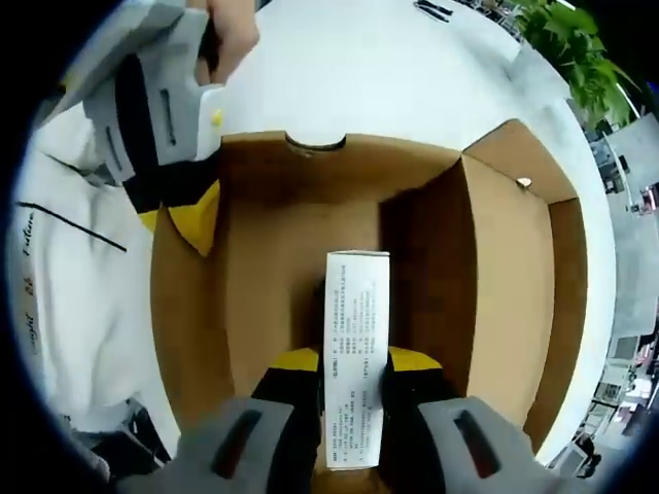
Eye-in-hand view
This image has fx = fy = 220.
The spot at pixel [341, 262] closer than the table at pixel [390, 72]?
yes
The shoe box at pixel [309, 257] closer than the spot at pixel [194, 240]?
no
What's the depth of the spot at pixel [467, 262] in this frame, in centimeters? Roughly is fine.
about 10 centimeters
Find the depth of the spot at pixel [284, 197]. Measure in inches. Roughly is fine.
about 6 inches
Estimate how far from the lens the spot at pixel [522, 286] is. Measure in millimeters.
about 103 millimeters
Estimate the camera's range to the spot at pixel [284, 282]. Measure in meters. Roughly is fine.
about 0.16 meters
